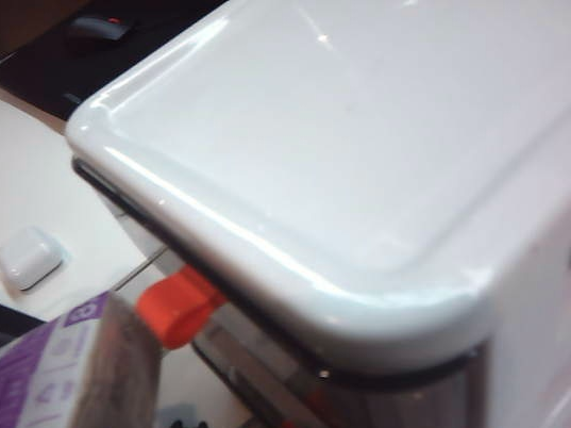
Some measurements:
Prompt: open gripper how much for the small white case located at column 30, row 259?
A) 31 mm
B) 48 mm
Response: B) 48 mm

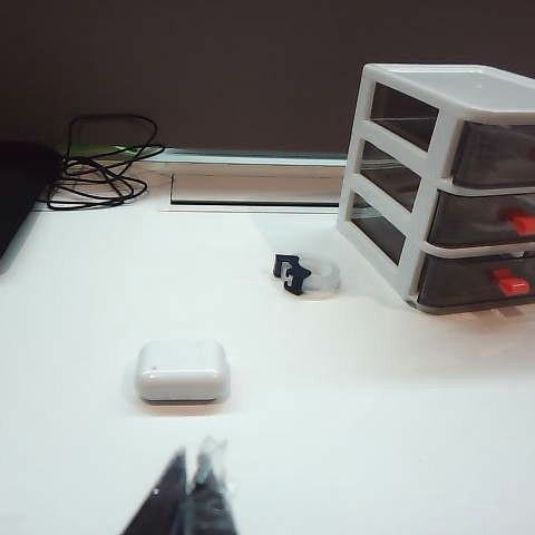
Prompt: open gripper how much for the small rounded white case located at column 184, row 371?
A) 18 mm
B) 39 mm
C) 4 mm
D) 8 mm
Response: B) 39 mm

